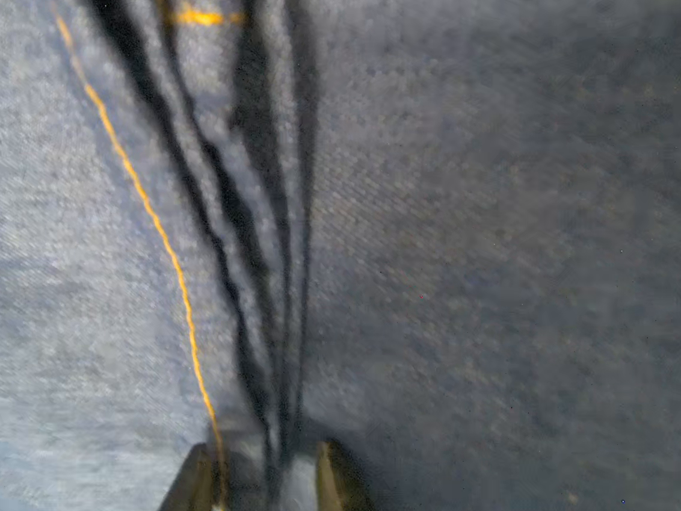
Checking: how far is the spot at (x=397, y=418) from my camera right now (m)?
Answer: Close to 0.087 m.
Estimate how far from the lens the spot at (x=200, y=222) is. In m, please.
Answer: Its depth is about 0.074 m.
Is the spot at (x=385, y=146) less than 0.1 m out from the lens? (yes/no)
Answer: Yes.
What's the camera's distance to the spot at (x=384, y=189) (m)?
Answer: Close to 0.070 m.
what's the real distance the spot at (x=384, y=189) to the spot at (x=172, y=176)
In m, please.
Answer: approx 0.037 m
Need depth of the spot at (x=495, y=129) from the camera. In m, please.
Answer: Approximately 0.066 m.
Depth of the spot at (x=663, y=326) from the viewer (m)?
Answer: It's about 0.075 m away.
